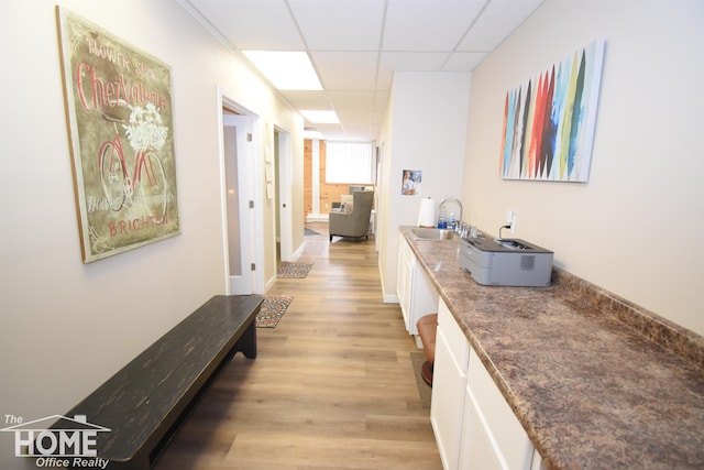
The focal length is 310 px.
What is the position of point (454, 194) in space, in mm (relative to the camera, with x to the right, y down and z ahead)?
(1089, -431, 3297)

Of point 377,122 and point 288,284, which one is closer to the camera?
point 288,284

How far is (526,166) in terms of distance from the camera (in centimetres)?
190

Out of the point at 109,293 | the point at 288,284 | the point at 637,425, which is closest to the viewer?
the point at 637,425

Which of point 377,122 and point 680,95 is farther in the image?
point 377,122

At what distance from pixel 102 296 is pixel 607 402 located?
6.18ft

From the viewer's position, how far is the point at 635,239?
1173 millimetres

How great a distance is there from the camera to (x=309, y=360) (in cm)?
245

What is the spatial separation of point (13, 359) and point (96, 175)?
727mm

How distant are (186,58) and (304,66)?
1279 millimetres

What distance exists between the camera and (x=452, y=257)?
2.11 m

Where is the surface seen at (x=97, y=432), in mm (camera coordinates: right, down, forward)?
(-936, 724, 1145)

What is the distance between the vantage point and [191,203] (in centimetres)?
216

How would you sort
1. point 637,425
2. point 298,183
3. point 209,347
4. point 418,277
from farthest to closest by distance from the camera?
point 298,183, point 418,277, point 209,347, point 637,425

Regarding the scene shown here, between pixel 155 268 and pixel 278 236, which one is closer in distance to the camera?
pixel 155 268

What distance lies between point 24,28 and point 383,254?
337cm

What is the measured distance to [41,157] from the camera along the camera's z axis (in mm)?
1110

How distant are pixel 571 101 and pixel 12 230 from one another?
2304 millimetres

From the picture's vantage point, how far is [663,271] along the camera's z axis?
1.06m

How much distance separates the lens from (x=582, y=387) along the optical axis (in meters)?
0.83

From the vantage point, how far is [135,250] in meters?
1.61

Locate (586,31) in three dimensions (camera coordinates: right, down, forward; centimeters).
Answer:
(108, -93, 143)

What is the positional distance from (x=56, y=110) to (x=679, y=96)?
2165 millimetres
